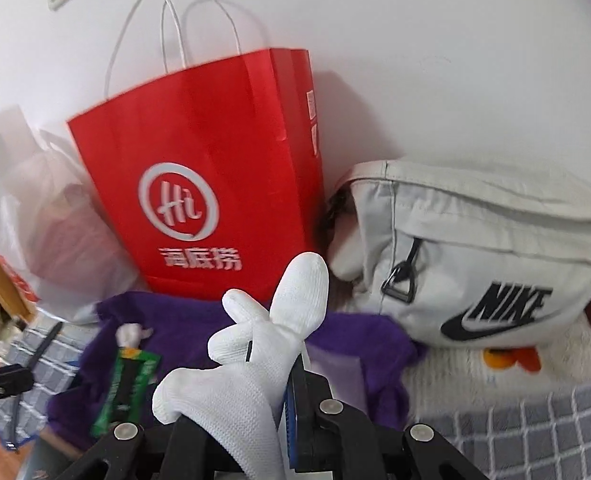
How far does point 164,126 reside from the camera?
0.695ft

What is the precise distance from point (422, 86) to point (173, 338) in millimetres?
405

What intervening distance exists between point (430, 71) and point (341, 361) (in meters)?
0.314

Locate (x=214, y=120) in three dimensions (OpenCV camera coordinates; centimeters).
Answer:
(-6.0, -9.3, 20.6)

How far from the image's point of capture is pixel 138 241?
301 millimetres

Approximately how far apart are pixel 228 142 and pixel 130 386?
265mm

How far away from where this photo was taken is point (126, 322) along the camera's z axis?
12.33 inches

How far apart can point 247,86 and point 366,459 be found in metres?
0.217

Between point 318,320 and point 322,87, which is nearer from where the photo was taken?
point 318,320

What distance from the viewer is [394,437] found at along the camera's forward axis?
6.7 cm

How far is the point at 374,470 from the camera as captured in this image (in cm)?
4.9

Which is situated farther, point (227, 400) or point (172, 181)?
point (172, 181)

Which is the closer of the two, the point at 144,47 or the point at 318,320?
the point at 318,320

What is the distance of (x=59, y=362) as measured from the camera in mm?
285

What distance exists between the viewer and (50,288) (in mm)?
269

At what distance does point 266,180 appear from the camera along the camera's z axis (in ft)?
0.756

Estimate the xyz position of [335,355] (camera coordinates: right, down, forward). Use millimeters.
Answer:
(40, 108, 260)

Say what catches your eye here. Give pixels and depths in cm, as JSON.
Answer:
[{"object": "red paper bag", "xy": [201, 180], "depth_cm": 23.7}, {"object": "white glove", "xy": [263, 356], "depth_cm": 10.5}, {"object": "black logo", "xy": [512, 305], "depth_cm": 21.5}]
